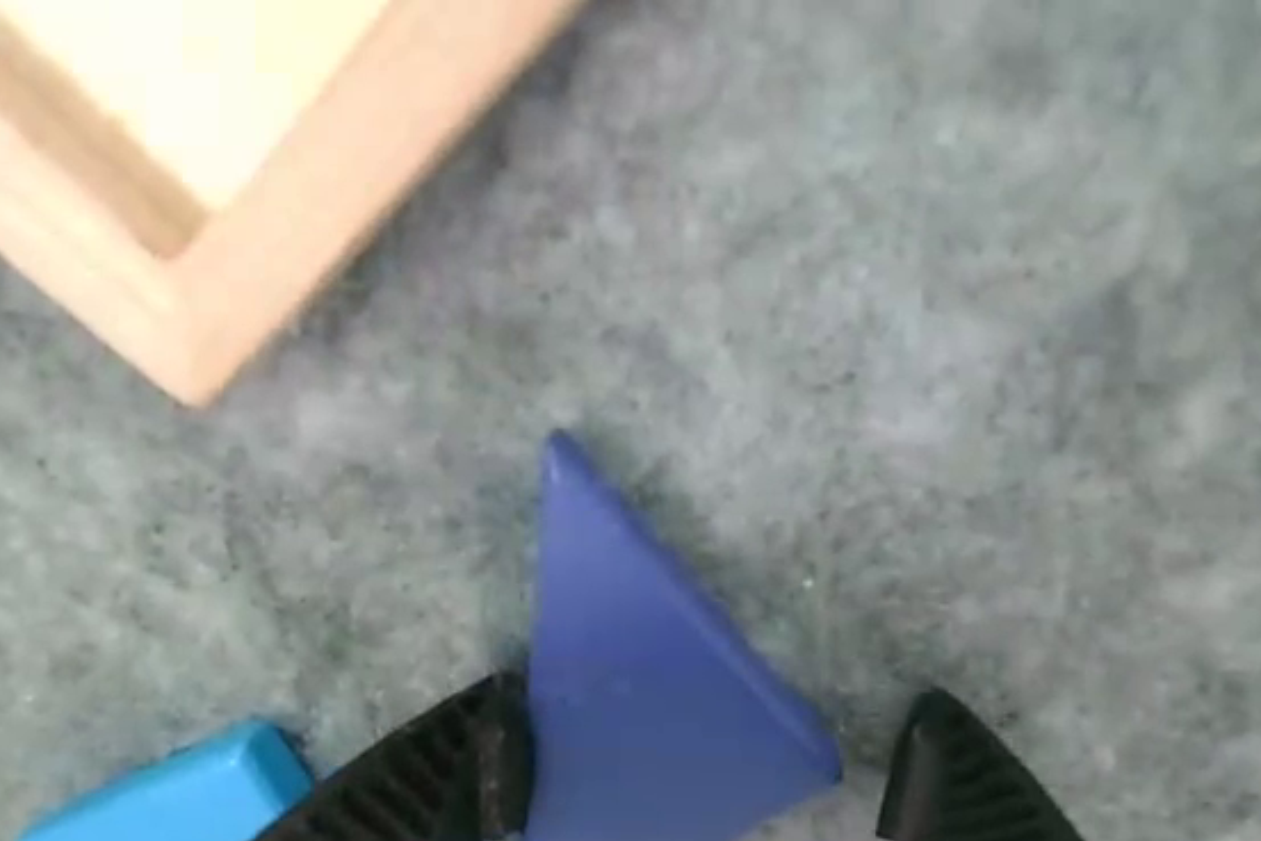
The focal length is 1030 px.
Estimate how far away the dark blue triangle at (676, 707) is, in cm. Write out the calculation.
Physical span ≈ 3.4 cm
Edges: (528, 700), (820, 715)
Apparent span = sqrt((820 - 528)^2 + (715 - 700)^2) = 292 px
Distance = focal length * physical span / apparent span = 1030 * 3.4 / 292 = 12.0 cm
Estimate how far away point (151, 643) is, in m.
0.119
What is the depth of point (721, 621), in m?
0.114
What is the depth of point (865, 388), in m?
0.105
